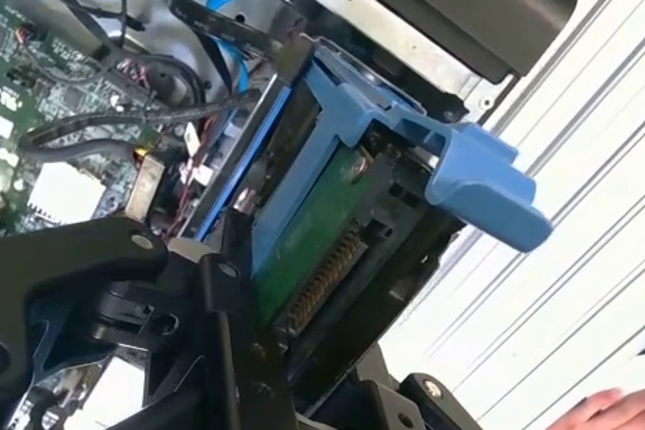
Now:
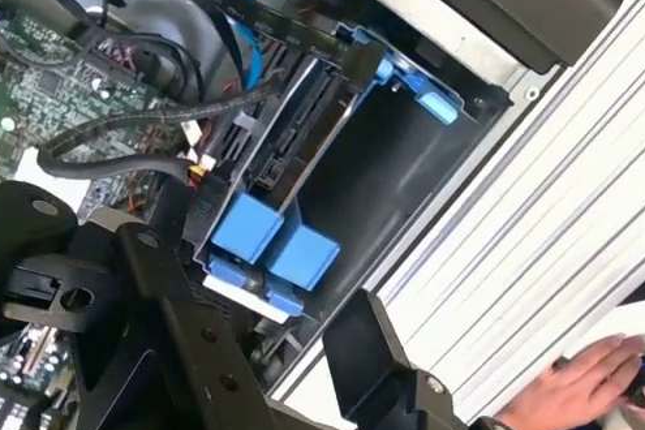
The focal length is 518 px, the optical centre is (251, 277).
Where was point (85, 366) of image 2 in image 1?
on the gripper
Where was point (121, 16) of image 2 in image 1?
[139, 39]
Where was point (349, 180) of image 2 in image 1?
hidden
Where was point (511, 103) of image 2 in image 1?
[466, 111]
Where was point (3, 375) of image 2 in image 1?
hidden
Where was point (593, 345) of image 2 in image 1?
[633, 395]
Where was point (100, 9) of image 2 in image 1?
[120, 32]
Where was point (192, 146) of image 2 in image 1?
[191, 157]
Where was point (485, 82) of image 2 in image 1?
[440, 91]
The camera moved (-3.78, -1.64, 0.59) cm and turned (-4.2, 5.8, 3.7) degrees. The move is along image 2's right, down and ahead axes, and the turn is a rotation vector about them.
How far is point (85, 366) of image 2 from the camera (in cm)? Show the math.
In image 1: it moves with the camera, so can't triangulate
Depth by eye ≈ 10.6 cm
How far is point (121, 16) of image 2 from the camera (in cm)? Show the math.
In image 1: (139, 39)
Lens distortion: small
Corrected for the turn = (139, 39) rotated by (4.2, -5.8, -3.7) degrees = (60, -7)
Disparity in x = 60 - 121 = -61 px
Pixels from centre = 60 - 251 = -191 px
Depth = (focal length × move right - pixels from centre × move ahead) / disparity = (518 × (-3.78) - (-191) × 0.59) / (-61) = (-1958.04 - (-112.69)) / (-61) = -1845.35 / (-61) = 30.3 cm
